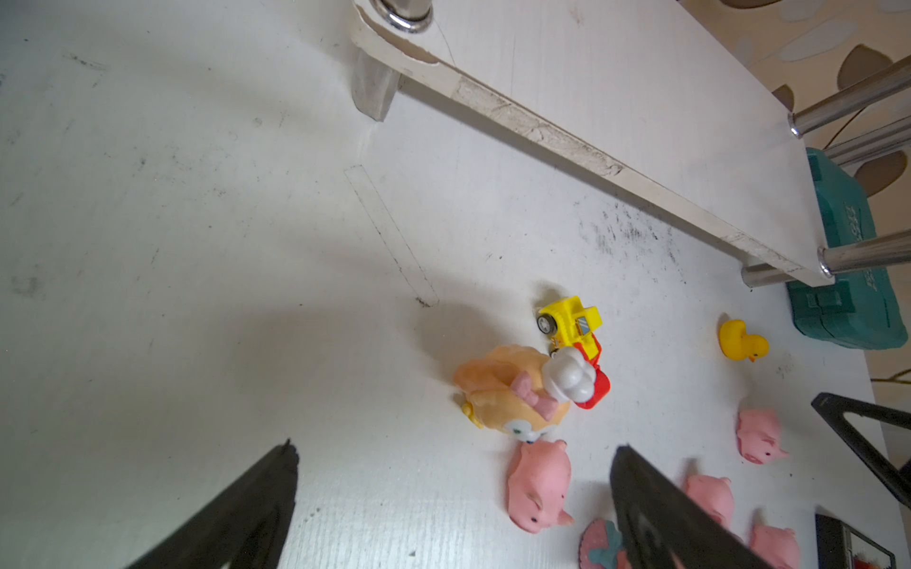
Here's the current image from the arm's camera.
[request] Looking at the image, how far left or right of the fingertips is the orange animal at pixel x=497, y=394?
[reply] 0.019 m to the right.
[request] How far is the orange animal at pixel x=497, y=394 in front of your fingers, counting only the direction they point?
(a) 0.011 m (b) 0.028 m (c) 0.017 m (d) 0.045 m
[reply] (d)
